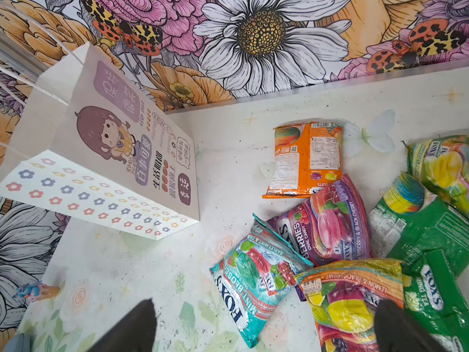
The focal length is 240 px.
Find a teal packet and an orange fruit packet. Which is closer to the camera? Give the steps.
Teal packet: at (256, 272), depth: about 35.7 cm
Orange fruit packet: at (306, 142), depth: about 43.0 cm
Compare the depths: 35.7 < 43.0
Answer: teal packet
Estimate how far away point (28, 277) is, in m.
0.651
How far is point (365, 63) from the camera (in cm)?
48.2
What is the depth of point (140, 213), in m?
0.432
